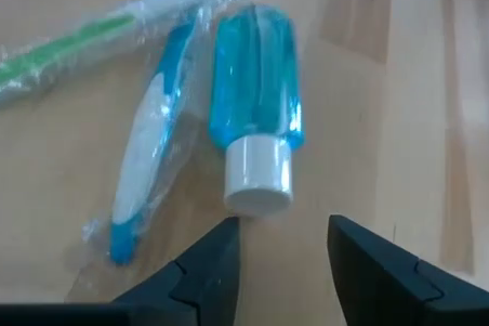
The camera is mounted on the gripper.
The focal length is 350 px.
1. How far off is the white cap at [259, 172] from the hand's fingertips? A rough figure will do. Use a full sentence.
Measured at the fingertips, my distance to the white cap at [259, 172] is 2cm.
